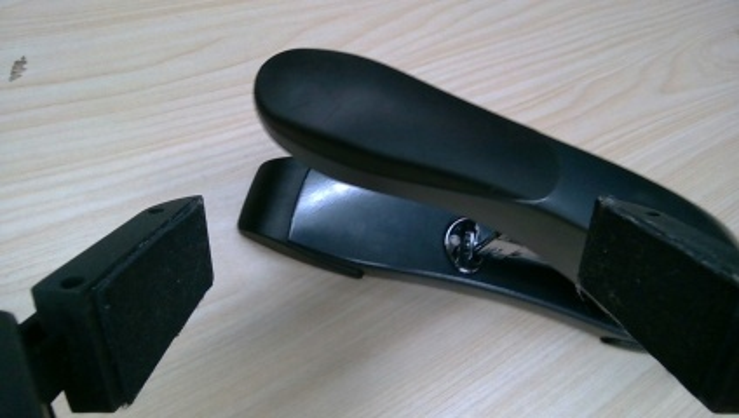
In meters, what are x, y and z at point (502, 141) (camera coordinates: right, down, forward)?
(0.040, -0.020, 0.112)

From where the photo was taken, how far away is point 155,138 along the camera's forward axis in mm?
189

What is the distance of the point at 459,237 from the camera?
0.182 meters

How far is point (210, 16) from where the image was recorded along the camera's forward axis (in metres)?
0.227

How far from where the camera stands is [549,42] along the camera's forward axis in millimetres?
283

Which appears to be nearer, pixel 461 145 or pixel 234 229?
pixel 461 145

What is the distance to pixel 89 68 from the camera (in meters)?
0.197

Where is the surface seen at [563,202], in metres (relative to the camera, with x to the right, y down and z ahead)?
(0.059, -0.002, 0.114)

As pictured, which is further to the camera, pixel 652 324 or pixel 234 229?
pixel 234 229

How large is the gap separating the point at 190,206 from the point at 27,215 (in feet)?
0.435

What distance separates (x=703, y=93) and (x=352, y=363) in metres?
0.340

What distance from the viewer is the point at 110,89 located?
19.5cm

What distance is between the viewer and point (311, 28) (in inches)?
9.43

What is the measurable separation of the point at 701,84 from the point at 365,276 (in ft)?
1.051

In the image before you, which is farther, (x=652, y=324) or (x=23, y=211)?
(x=23, y=211)

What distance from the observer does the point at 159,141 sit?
18.9 centimetres

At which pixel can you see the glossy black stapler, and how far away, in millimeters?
(419, 148), 105 millimeters

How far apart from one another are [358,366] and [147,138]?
0.151 metres
